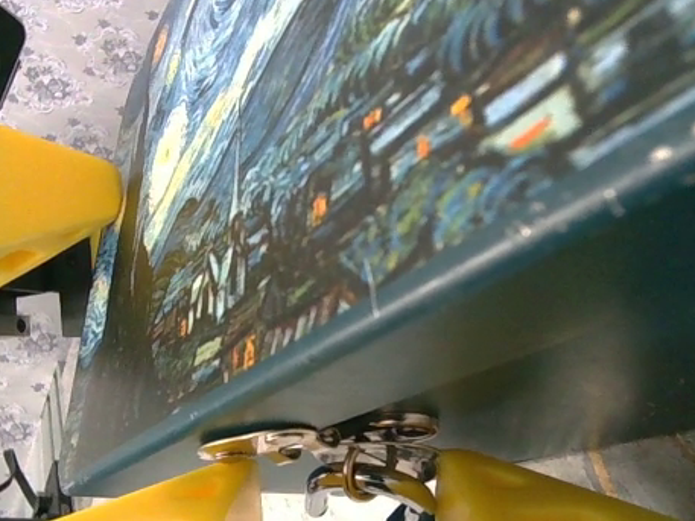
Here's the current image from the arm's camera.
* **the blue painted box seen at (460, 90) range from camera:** 0.044 metres.
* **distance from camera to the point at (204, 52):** 0.113 metres.
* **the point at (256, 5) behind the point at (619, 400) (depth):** 0.020 metres.
